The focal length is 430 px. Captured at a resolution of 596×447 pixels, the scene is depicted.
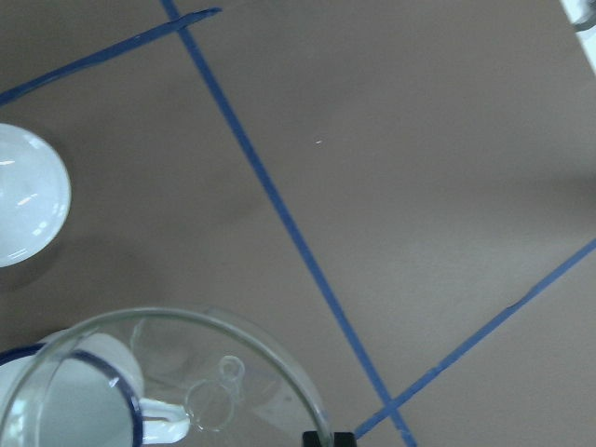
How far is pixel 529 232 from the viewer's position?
52.4 centimetres

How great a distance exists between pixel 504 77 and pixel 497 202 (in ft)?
0.50

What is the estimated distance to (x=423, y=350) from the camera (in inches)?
18.31

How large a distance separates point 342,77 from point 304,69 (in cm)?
4.2

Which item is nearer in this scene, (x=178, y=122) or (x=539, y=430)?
(x=178, y=122)

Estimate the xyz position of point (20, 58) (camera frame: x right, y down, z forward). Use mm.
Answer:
(-222, -134, 345)

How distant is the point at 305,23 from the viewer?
0.44 metres

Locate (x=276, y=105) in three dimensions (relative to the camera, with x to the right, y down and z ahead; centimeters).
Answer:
(-2.1, -11.6, 42.0)

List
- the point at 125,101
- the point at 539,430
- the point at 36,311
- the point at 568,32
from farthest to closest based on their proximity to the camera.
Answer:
the point at 568,32 > the point at 539,430 > the point at 125,101 > the point at 36,311

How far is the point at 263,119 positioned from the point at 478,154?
0.26 metres

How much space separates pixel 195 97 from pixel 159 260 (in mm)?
150

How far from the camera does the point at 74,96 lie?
0.36m

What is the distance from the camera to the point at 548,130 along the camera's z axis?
544 mm

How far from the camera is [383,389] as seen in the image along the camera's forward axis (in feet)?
1.45

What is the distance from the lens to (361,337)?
43.8 centimetres

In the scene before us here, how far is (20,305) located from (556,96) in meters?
0.63

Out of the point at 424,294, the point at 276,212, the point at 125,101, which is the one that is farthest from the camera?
the point at 424,294

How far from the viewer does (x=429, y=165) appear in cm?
48.0

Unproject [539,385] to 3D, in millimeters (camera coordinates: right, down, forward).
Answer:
(292, 193, 521)

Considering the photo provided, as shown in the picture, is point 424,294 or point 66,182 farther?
point 424,294

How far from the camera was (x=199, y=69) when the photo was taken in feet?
1.30

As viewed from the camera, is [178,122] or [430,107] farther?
[430,107]

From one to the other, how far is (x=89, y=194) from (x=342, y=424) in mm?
316
